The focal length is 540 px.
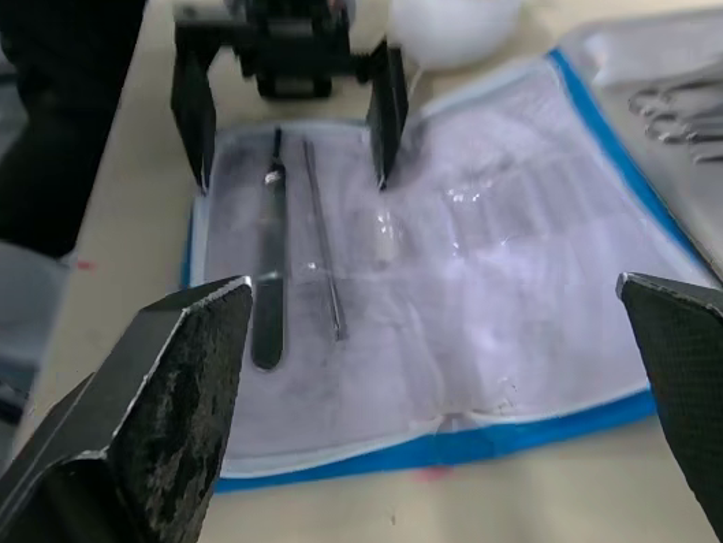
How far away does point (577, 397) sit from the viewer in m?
0.171

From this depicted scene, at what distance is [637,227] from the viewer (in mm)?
213

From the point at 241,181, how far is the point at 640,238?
169mm

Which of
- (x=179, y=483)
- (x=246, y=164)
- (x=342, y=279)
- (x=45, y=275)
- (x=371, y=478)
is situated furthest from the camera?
(x=45, y=275)

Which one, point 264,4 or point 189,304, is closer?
point 189,304

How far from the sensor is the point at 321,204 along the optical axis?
0.746ft

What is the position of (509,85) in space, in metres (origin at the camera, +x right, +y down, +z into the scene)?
(0.076, -0.096, 0.270)

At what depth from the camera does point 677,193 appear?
0.233 meters

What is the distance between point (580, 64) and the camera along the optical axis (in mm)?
287

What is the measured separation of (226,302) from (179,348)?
19 mm

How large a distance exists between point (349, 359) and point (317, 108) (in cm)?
14.7

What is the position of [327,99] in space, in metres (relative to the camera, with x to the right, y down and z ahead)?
(-0.018, -0.090, 0.280)

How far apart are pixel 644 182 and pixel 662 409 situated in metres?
0.171

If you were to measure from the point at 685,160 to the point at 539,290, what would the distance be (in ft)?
0.386

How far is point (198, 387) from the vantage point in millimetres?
74

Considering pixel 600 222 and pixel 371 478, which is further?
pixel 600 222

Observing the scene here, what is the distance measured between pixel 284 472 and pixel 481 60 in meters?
0.237

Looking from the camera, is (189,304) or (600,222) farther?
(600,222)

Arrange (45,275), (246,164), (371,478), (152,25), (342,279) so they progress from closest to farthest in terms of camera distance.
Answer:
(371,478)
(342,279)
(246,164)
(152,25)
(45,275)

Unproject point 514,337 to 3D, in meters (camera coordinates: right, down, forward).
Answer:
(0.054, 0.023, 0.187)

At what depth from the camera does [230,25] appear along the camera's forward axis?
0.224m

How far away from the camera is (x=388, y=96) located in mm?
229

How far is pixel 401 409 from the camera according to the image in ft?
0.564
